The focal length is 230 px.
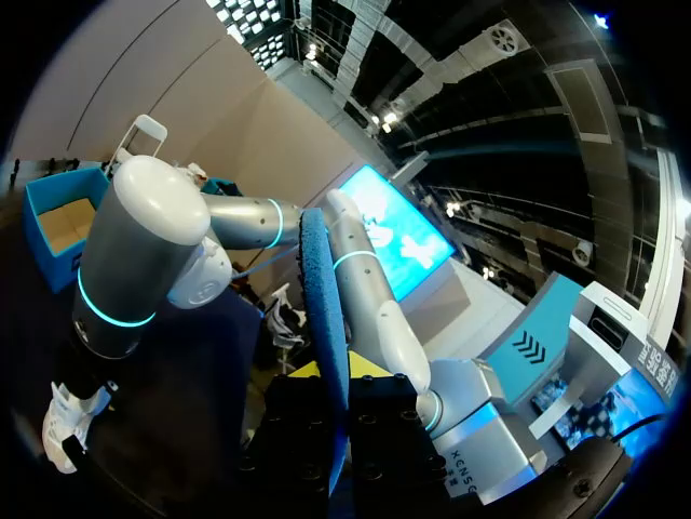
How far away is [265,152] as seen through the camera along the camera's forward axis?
2.05 m

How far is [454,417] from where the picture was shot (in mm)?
358

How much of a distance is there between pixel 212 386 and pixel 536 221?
7.68 metres

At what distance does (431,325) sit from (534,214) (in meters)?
5.45

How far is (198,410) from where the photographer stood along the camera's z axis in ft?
1.39

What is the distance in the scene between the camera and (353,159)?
206.9 centimetres

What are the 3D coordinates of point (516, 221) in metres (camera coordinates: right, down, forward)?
(5.562, -1.412, 5.713)

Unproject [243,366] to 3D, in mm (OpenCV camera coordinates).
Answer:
(-356, 358, 701)

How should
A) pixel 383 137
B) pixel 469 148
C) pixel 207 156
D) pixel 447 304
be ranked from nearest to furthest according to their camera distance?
pixel 207 156 → pixel 447 304 → pixel 469 148 → pixel 383 137

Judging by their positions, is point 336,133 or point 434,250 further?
point 336,133

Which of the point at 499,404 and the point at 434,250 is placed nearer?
the point at 499,404

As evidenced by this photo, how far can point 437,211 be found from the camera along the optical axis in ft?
29.08

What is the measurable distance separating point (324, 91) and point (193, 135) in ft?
25.11

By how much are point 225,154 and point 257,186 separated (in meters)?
0.58

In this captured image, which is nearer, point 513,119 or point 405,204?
point 405,204

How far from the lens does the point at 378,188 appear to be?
5.869ft

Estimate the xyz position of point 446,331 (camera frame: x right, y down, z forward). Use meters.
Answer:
(1.333, 0.860, 2.669)

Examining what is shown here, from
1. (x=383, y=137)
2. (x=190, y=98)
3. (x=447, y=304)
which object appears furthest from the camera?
(x=383, y=137)

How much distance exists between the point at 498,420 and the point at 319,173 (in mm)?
2244

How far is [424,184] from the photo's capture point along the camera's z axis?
8.62 m

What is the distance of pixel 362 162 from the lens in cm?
207.5

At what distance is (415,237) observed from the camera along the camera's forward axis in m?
1.72

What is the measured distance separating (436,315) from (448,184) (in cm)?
691.5
